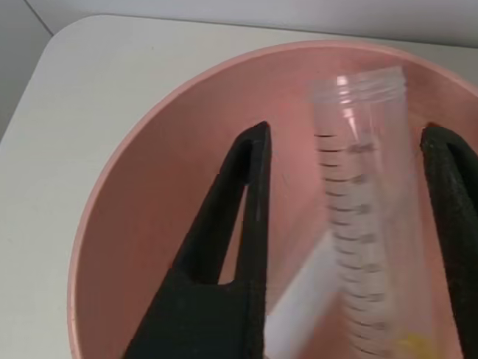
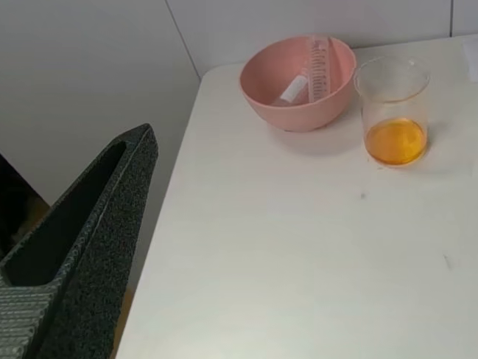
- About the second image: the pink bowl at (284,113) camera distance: 56 cm.
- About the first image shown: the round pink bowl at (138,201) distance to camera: 17 cm.
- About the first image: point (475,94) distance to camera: 15 cm.
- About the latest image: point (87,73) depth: 80 cm.
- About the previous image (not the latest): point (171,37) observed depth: 27 cm.
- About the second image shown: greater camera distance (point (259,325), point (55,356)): Point (259,325).
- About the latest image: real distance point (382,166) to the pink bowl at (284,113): 13 cm.
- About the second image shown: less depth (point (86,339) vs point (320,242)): Point (86,339).
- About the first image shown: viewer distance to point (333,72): 17 cm.
